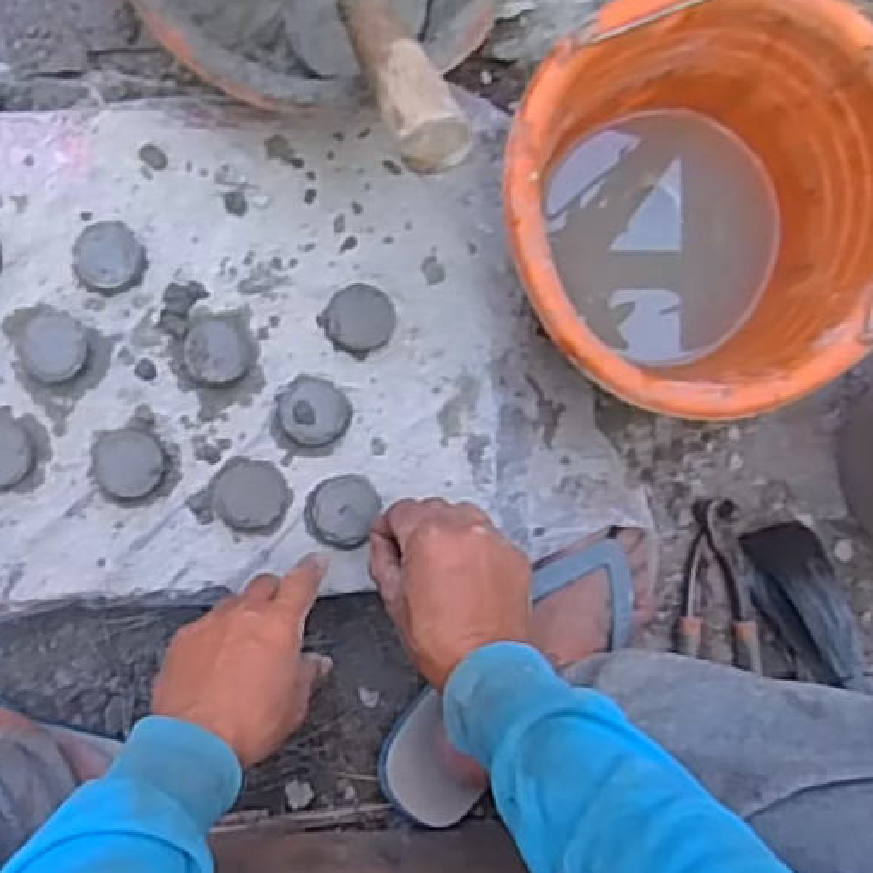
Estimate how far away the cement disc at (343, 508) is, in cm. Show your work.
Edges: (304, 512), (380, 512)
True size ≈ 5.0 cm
Size in pixels = 380 - 304 = 76 px
Focal length ≈ 980 px
Depth = focal length * true size / size in pixels = 980 * 5.0 / 76 = 64.5 cm
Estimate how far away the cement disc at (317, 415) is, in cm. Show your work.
Edges: (273, 415), (352, 415)
True size ≈ 5.2 cm
Size in pixels = 352 - 273 = 79 px
Depth = focal length * true size / size in pixels = 980 * 5.2 / 79 = 64.5 cm
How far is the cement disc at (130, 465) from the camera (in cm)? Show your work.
Edges: (90, 466), (171, 466)
True size ≈ 5.2 cm
Size in pixels = 171 - 90 = 81 px
Depth = focal length * true size / size in pixels = 980 * 5.2 / 81 = 62.9 cm
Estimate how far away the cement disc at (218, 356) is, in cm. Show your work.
Edges: (218, 313), (219, 390)
True size ≈ 5.0 cm
Size in pixels = sqrt((219 - 218)^2 + (390 - 313)^2) = 77 px
Depth = focal length * true size / size in pixels = 980 * 5.0 / 77 = 63.6 cm
